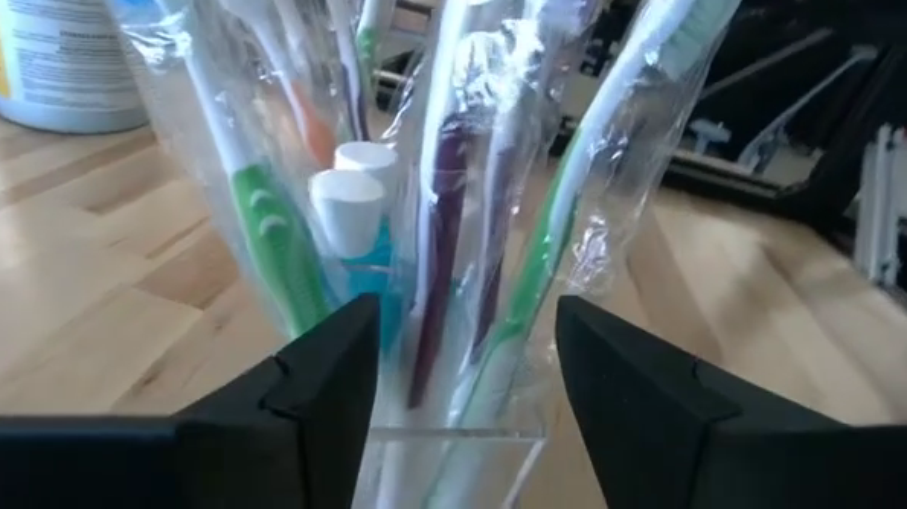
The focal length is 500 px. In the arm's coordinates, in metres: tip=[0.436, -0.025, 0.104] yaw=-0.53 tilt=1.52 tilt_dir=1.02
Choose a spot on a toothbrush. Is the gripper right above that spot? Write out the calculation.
Toothbrush: at (288, 250)
Going straight down, the gripper lands at: (427, 436)
Offset right in the image ≈ -0.045 m
Offset up in the image ≈ 0.017 m
Image right, in the arm's axes = (cos(yaw), sin(yaw)) = (cos(-0.53), sin(-0.53)) = (0.863, -0.506)
Image up, in the arm's axes = (-sin(yaw), cos(yaw)) = (0.506, 0.863)
Move = offset right × image right + offset up × image up = -0.045 × (0.863, -0.506) + 0.017 × (0.506, 0.863) = (-0.030, 0.037) m
New position = tip + move = (0.436, -0.025) + (-0.030, 0.037) = (0.406, 0.012) m
Distance to move = √((-0.030)² + 0.037²) = 0.048 m
Lined up (within 0.02 m)? 0.048 ≥ 0.02, so no
